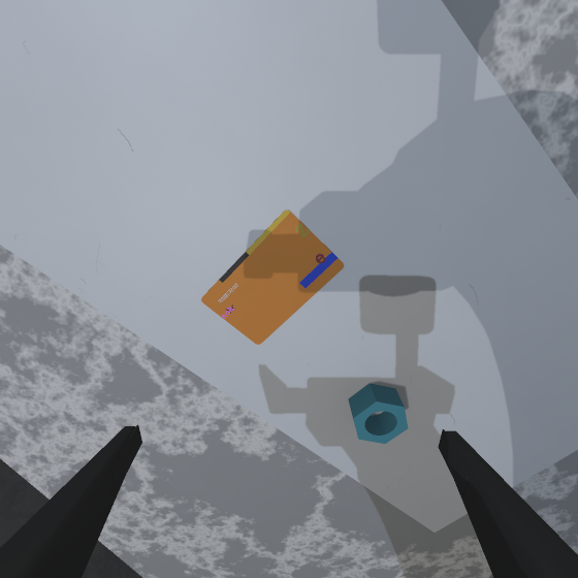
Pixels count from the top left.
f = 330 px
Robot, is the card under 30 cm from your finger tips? yes
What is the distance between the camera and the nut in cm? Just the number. 26.1
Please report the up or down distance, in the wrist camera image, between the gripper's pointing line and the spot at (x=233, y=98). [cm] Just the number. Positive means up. +12.0
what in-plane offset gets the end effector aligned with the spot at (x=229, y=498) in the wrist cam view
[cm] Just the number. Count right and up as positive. -5.8, -21.0
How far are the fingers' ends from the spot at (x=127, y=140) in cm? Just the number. 17.6
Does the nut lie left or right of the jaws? right
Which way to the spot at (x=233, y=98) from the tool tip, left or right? left
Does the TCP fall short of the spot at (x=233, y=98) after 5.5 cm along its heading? yes
